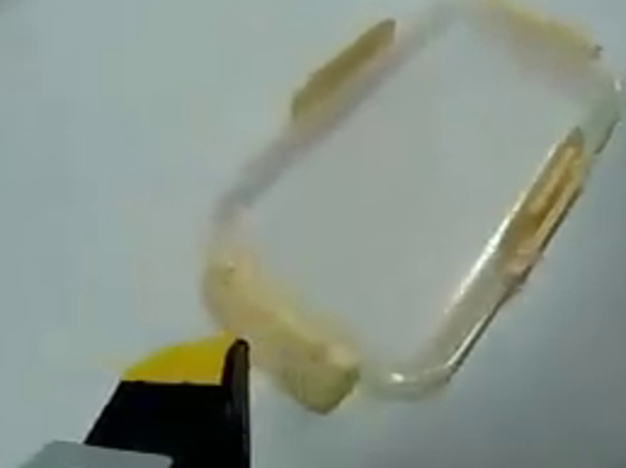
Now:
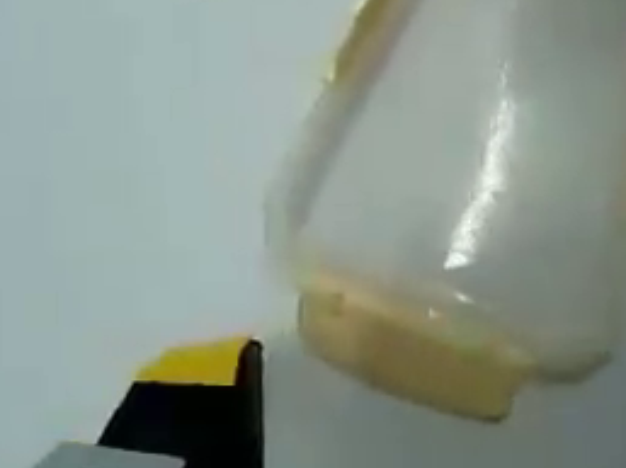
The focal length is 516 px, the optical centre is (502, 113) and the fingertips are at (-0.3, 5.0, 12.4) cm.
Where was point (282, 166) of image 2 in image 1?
[234, 174]
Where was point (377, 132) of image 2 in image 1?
[313, 168]
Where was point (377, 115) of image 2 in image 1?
[318, 156]
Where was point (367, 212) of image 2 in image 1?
[280, 226]
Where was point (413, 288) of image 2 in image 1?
[293, 288]
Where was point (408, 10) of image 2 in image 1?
[376, 81]
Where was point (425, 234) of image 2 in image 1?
[318, 252]
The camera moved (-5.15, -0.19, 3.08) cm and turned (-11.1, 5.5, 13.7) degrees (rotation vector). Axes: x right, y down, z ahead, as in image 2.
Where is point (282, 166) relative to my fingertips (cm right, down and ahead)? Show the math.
In image 1: (234, 174)
Lens distortion: too large to triangulate
Depth ~ 15.5 cm
Right of the camera ~ -7.1 cm
Down from the camera ~ 1.7 cm
From the fingertips = (right, down, depth) - fingertips = (-7.1, 1.7, 15.5) - (-0.3, 5.0, 12.4) = (-6.8, -3.3, 3.1) cm
Between the fingers? no
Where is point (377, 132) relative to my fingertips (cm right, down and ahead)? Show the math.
In image 1: (313, 168)
Lens distortion: too large to triangulate
Depth ~ 16.4 cm
Right of the camera = (x - centre x) * depth / focal length = (377 - 502) * 16.4 / 516 = -4.0 cm
Down from the camera = (y - centre y) * depth / focal length = (132 - 113) * 16.4 / 516 = 0.6 cm
From the fingertips = (right, down, depth) - fingertips = (-4.0, 0.6, 16.4) - (-0.3, 5.0, 12.4) = (-3.7, -4.4, 4.0) cm
Between the fingers? no
